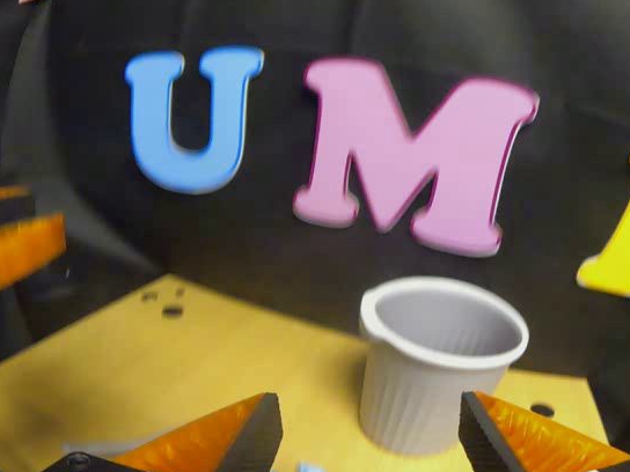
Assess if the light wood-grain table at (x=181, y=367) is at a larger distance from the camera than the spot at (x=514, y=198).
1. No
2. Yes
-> 2
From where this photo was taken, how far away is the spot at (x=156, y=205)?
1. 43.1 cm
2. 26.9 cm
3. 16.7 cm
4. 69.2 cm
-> 4
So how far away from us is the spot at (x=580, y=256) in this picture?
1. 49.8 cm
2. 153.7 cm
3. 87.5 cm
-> 1
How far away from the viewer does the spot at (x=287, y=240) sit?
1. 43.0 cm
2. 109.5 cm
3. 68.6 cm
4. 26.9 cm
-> 3
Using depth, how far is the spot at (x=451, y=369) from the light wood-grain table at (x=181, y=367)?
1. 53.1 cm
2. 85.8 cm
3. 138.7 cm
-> 1
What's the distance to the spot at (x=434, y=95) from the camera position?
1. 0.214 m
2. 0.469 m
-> 2
